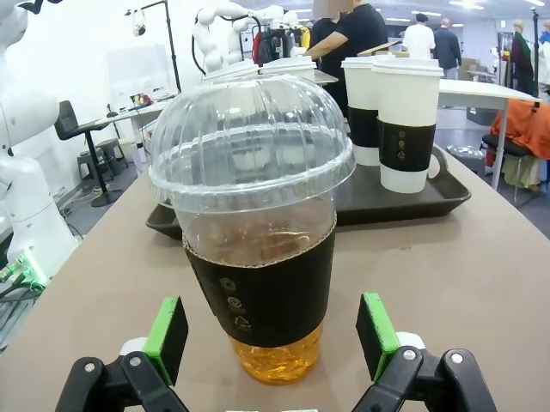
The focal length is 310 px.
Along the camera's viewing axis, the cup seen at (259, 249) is 11.5 cm out.
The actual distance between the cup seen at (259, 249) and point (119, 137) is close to 414.5 cm.
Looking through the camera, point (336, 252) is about 30.3 cm away.
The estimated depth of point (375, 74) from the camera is 33.2 cm.
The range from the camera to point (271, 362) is 16.7 cm.
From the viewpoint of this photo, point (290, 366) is 17.2 cm away.
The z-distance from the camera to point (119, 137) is 359.3 cm.
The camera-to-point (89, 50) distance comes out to 277.7 cm.
